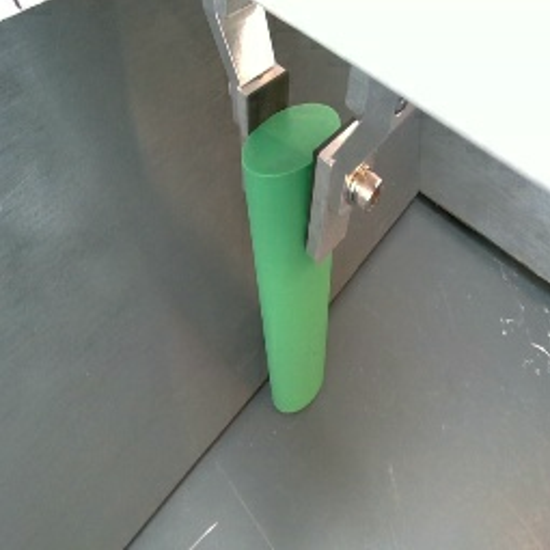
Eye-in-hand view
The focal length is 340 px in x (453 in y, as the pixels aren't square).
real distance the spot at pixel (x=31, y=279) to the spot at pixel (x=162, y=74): 4.4 inches.
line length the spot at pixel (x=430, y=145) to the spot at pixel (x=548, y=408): 7.2 inches.
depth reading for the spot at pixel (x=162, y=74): 7.8 inches.
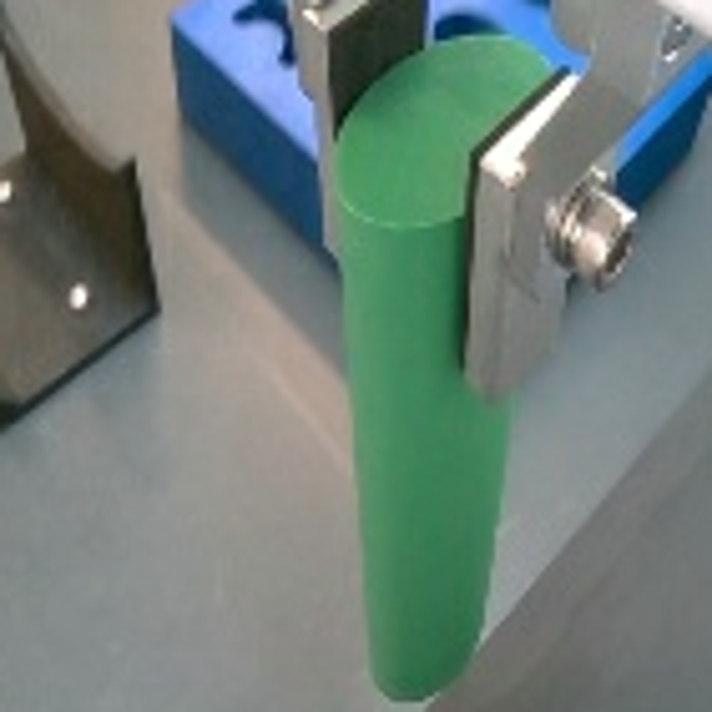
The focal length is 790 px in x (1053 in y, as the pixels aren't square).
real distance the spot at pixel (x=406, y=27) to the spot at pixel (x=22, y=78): 12.9 inches.
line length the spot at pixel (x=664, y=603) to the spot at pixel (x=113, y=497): 9.3 inches.
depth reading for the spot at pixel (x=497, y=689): 11.5 inches.
